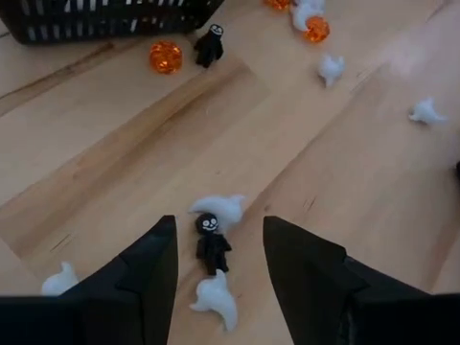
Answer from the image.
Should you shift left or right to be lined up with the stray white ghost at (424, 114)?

I'd say right.

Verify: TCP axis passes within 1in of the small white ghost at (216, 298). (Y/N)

N

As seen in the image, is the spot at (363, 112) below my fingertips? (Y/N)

N.

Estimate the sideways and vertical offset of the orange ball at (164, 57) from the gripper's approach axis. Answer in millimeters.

Move 34mm left and 59mm up.

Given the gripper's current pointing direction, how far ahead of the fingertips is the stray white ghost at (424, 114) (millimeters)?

Something like 186mm.

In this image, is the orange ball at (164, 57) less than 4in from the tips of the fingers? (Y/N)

N

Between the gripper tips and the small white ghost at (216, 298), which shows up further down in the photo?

The small white ghost at (216, 298) is further down in the photo.

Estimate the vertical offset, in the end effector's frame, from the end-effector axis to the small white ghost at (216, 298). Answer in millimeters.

Go 67mm down.

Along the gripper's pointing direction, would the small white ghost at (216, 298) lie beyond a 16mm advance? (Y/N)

Y

